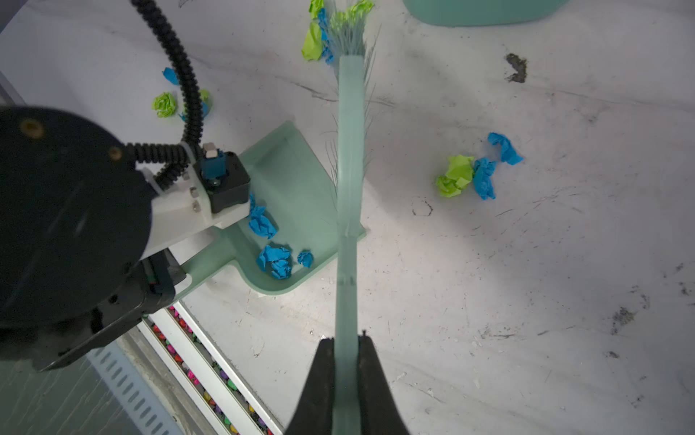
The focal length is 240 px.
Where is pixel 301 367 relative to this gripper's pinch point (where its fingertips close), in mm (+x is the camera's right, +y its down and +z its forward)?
(-44, 109, 171)

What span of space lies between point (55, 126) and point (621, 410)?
436 millimetres

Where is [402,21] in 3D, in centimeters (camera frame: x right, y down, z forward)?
(6.6, -19.6, 27.2)

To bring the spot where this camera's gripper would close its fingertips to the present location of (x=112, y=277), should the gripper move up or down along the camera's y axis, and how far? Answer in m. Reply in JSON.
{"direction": "up", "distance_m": 0.028}

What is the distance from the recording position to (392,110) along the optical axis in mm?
268

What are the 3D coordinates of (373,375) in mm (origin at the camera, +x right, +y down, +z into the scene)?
(9, 46, 72)

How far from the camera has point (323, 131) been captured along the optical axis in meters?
0.275

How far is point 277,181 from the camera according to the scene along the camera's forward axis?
27.8 centimetres

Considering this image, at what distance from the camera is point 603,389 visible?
0.774 feet

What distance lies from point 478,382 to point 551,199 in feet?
0.620

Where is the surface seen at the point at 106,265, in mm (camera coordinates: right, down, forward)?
(-83, 18, 85)

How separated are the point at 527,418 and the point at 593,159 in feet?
0.821

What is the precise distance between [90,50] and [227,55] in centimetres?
18.8

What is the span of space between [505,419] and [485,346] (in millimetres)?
69

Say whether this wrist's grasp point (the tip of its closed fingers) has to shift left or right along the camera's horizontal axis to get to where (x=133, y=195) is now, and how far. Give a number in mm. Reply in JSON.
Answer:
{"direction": "left", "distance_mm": 79}

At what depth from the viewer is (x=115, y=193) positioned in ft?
0.285

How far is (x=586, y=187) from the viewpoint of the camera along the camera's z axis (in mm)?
245

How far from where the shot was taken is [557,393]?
0.240 m

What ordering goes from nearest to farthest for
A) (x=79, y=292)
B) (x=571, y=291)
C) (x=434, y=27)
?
(x=79, y=292)
(x=571, y=291)
(x=434, y=27)

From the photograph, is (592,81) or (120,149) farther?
(592,81)

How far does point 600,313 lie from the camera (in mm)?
239

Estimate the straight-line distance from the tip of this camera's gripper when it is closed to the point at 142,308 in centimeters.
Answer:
13.3

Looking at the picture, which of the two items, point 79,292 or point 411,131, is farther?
point 411,131

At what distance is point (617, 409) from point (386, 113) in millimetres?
354

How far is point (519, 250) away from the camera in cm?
24.9

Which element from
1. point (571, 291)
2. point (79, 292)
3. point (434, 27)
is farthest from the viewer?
point (434, 27)

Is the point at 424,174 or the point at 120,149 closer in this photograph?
the point at 120,149
